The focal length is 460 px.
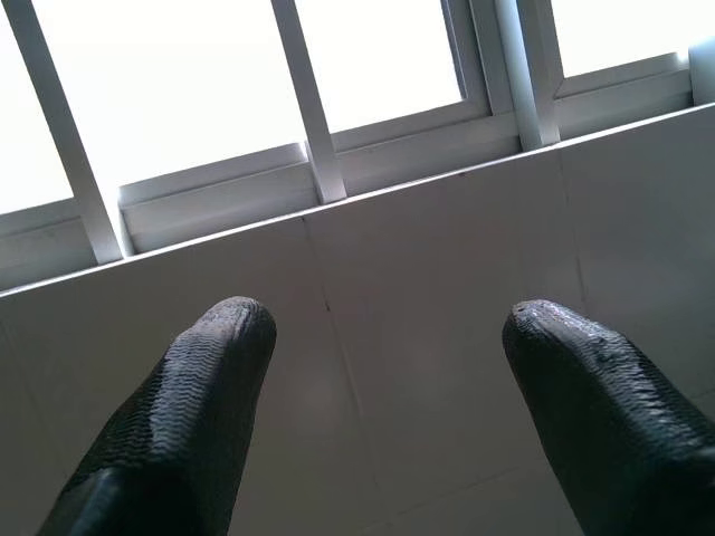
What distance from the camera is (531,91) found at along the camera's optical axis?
0.37 m

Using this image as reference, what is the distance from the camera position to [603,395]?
0.07 m

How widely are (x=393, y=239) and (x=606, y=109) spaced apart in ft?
0.88

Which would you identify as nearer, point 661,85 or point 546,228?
point 546,228

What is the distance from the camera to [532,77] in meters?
0.37

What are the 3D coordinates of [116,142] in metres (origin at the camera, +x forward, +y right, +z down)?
(0.360, -0.194, -0.098)

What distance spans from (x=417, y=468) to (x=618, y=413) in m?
0.31

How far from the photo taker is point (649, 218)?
0.35 m

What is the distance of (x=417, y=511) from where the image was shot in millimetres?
349

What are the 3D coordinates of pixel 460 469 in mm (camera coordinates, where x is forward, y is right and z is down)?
(350, 78, 158)

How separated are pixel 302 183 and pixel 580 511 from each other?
32.9 centimetres

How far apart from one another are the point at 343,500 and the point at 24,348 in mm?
237

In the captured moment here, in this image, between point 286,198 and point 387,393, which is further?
point 286,198

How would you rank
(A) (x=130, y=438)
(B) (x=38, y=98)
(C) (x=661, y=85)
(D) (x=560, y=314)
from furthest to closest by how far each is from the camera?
(C) (x=661, y=85)
(B) (x=38, y=98)
(D) (x=560, y=314)
(A) (x=130, y=438)

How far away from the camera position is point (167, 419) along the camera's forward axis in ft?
0.20

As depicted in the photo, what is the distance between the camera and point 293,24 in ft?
1.08

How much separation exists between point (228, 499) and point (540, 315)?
2.59 inches

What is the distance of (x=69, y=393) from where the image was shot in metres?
0.28

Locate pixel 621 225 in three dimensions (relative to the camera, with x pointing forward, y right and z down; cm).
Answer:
(34.7, 20.1, -3.1)

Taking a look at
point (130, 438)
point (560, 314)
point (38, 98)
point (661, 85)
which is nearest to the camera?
point (130, 438)

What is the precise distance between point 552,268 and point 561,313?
0.894 feet

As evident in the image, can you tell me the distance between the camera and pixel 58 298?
0.903 ft
